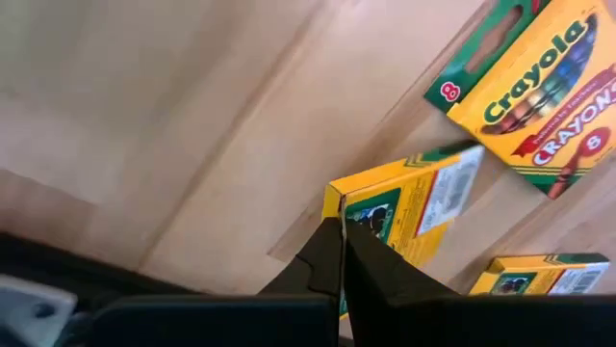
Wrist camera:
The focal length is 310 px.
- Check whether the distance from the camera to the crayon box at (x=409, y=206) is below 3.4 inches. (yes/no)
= no
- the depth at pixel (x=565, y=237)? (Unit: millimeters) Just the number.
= 215
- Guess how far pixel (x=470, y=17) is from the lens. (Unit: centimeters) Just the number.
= 13.6
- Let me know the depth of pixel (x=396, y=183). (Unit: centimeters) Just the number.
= 11.8
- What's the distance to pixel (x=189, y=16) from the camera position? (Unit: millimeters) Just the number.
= 114
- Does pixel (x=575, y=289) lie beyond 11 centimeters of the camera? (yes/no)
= yes
